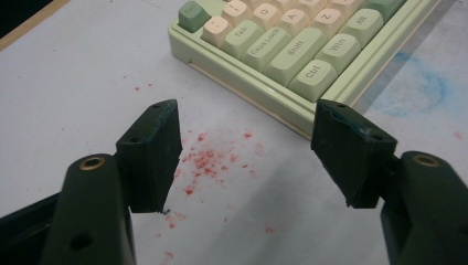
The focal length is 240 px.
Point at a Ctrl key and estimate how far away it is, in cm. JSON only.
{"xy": [317, 75], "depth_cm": 12.9}
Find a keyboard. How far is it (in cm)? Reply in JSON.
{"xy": [291, 52], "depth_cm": 13.9}
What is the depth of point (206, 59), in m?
0.167
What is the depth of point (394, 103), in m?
0.141
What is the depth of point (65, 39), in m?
0.276
